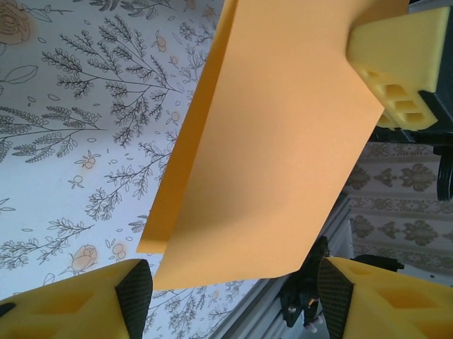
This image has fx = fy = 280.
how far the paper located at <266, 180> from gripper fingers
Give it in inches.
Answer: That's about 1.7 inches.
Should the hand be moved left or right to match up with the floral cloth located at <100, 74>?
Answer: Going by the photo, left.
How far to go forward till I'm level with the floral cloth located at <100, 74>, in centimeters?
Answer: 15.1 centimeters along the approach axis.
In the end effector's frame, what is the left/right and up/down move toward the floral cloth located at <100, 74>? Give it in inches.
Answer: It's 4.0 inches left and 1.8 inches up in the gripper's frame.
